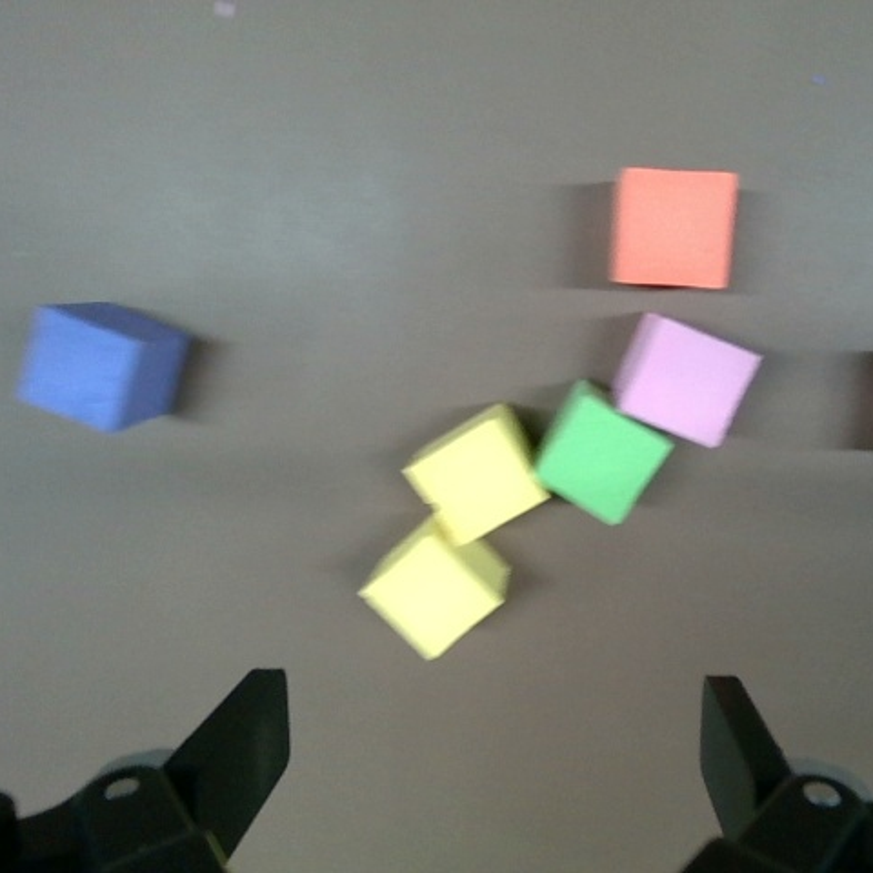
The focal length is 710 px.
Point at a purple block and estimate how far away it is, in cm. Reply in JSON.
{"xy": [682, 381], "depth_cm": 40.8}
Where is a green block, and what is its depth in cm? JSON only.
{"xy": [601, 455], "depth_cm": 42.1}
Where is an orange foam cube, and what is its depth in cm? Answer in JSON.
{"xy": [673, 213], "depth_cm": 38.8}
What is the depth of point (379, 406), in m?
0.478
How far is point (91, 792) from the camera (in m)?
0.104
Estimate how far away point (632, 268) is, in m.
0.396
